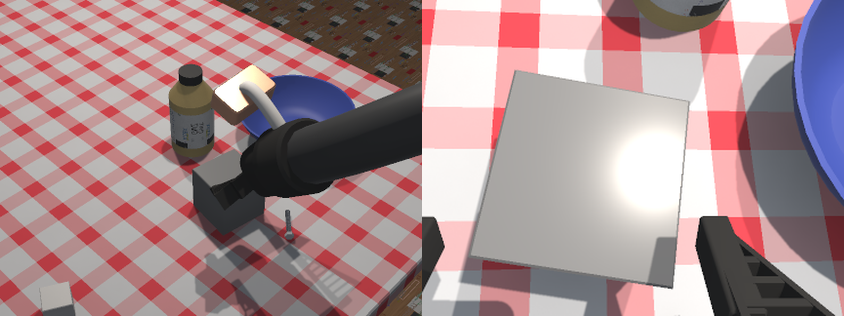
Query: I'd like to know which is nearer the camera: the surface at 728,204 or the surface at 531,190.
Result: The surface at 531,190, I think.
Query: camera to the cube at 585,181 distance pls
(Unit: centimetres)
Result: Approximately 11.5 cm.
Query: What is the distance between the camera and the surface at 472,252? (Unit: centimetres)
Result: I'd say 10.5 cm.
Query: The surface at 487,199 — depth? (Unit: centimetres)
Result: It's 10.9 cm away.
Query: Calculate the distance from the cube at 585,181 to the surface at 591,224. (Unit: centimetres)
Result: They're about 1.3 cm apart.
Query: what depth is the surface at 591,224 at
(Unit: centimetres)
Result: That's 11.3 cm.
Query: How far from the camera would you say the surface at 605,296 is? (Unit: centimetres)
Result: That's 16.8 cm.
